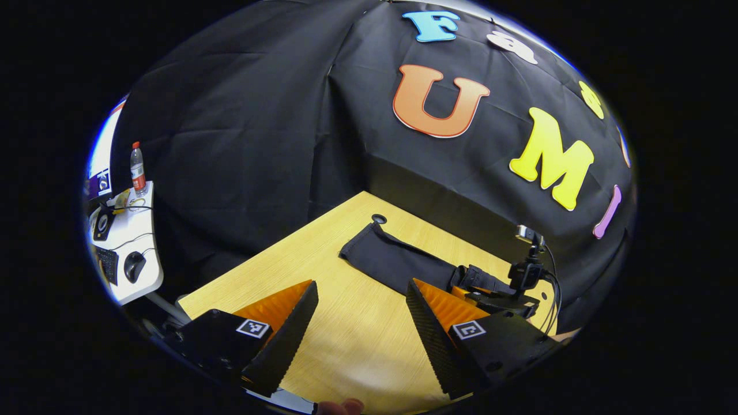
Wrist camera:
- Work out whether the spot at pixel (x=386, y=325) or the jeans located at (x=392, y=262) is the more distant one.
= jeans located at (x=392, y=262)
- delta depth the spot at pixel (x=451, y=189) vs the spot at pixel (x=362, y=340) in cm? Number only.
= 29.0
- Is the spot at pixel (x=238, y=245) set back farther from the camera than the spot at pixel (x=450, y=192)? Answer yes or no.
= yes
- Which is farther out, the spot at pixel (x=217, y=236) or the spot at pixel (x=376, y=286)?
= spot at pixel (x=217, y=236)
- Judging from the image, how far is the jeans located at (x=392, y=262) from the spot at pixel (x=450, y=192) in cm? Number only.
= 32.0
